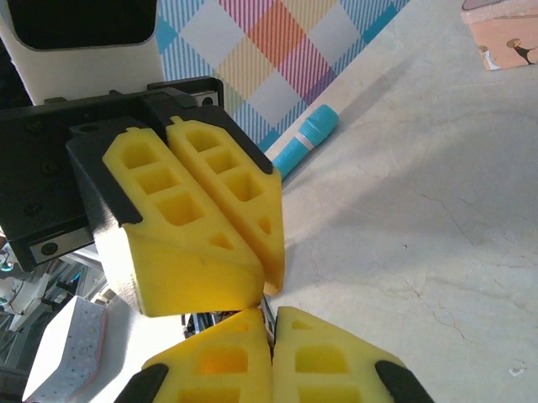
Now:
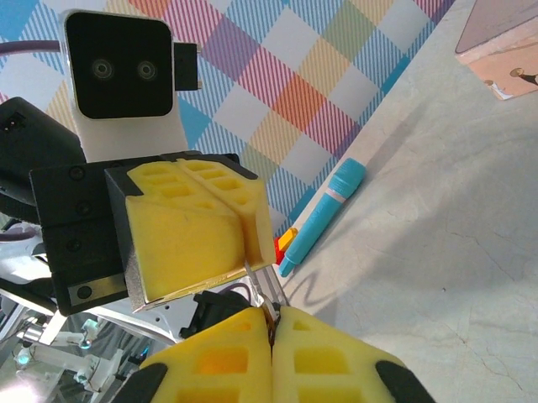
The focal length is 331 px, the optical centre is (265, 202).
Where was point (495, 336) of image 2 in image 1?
[448, 292]
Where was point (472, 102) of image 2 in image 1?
[458, 66]
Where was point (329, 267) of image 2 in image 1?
[289, 213]
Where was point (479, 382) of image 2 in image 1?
[427, 330]
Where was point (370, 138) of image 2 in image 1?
[346, 87]
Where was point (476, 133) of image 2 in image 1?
[457, 99]
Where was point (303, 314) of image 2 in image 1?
on the gripper
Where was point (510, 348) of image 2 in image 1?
[459, 303]
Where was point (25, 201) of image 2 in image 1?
moved
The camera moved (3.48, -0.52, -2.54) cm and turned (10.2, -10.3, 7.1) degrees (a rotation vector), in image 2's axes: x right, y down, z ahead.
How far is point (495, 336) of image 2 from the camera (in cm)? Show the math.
Same point in image 1: (448, 292)
Lens distortion: small
Without the rotation = (448, 292) rotated by (-10.2, 10.3, -7.1) degrees = (569, 344)
Shift in x = 569 − 495 = 74 px
Pixels from centre = 569 − 265 = 304 px
Depth = (focal length × move right − pixels from centre × move ahead) ÷ shift = (331 × 3.48 − 304 × (-2.54)) ÷ 74 = (1151.88 − (-772.16)) ÷ 74 = 1924.04 ÷ 74 = 26.0 cm
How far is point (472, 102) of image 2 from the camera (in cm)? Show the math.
Same point in image 1: (458, 66)
Lens distortion: small
Without the rotation = (458, 66) rotated by (-10.2, 10.3, -7.1) degrees = (514, 91)
Shift in x = 514 − 472 = 42 px
Pixels from centre = 514 − 265 = 249 px
Depth = (focal length × move right − pixels from centre × move ahead) ÷ shift = (331 × 3.48 − 249 × (-2.54)) ÷ 42 = (1151.88 − (-632.46)) ÷ 42 = 1784.34 ÷ 42 = 42.5 cm
